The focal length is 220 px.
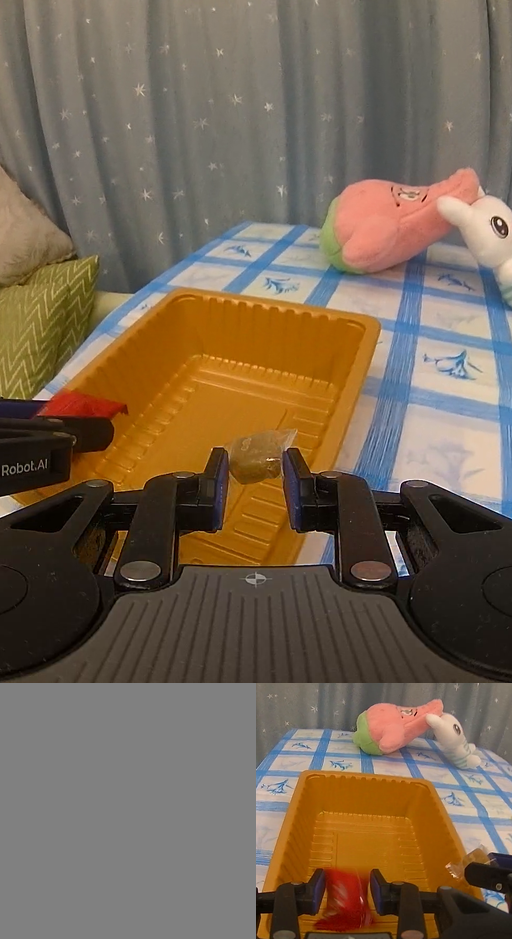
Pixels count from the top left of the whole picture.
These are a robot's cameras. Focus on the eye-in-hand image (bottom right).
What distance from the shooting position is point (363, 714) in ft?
1.715

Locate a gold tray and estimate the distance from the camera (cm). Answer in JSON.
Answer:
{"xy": [296, 817], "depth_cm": 24.5}

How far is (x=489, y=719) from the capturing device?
2.573ft

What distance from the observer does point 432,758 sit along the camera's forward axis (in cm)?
60.1

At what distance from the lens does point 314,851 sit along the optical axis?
28.3 cm

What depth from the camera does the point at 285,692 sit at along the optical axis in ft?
1.992

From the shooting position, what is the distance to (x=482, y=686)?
2.292 feet

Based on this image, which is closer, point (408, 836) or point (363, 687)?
point (408, 836)

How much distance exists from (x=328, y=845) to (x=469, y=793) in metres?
0.345

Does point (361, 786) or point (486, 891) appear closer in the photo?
point (486, 891)

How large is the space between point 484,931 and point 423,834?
0.873 ft

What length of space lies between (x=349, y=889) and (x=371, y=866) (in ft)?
0.500

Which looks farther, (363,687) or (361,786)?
(363,687)

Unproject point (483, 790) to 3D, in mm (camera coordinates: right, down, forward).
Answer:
(252, -53, 510)

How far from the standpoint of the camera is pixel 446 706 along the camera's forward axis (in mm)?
723

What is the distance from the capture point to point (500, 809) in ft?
1.490

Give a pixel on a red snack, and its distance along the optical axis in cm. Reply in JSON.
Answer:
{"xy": [346, 898], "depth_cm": 12.9}

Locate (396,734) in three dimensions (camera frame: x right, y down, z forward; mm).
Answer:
(31, -175, 479)

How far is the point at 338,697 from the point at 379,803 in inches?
19.71
